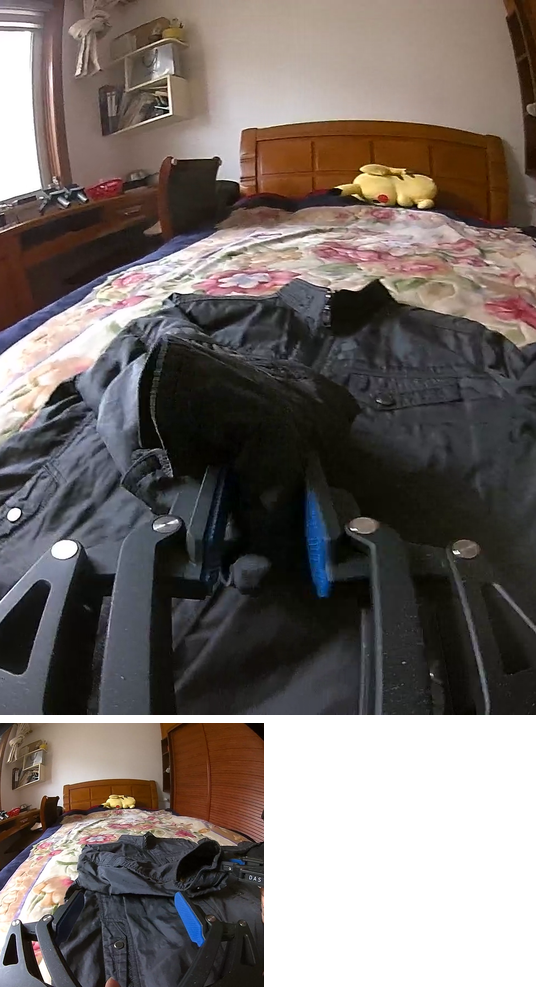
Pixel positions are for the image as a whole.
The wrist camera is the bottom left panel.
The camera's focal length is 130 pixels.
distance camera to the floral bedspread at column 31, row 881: 0.30m.
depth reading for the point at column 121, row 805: 1.53m.
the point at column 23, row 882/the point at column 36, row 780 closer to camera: The point at column 23, row 882.
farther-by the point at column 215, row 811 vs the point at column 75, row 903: 0.83m.
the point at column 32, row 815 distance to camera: 1.23m.
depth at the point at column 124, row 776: 1.65m.
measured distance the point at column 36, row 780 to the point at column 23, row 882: 1.75m.
